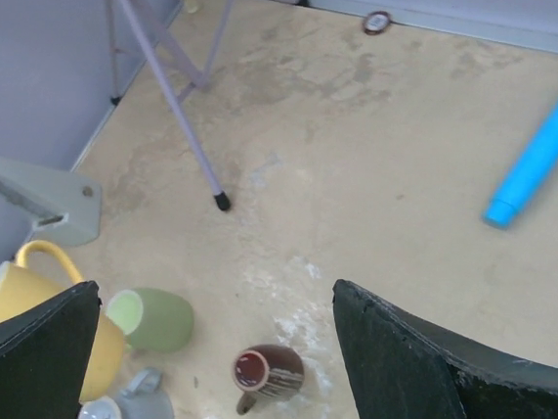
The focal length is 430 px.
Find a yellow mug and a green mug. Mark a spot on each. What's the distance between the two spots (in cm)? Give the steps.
Yellow mug: pixel (18, 290), depth ~ 27.3 cm
Green mug: pixel (152, 314), depth ~ 51.5 cm
Gap in the image plane ~ 7.8 cm
Depth gap = 51.5 - 27.3 = 24.2 cm
Straight-line distance = sqrt(gap in the image plane**2 + depth gap**2) = sqrt(7.8**2 + 24.2**2) = 25.4 cm
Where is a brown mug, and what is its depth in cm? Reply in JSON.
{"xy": [268, 366], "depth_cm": 43.5}
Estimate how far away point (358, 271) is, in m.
0.51
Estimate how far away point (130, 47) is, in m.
0.81
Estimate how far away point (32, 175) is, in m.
0.63
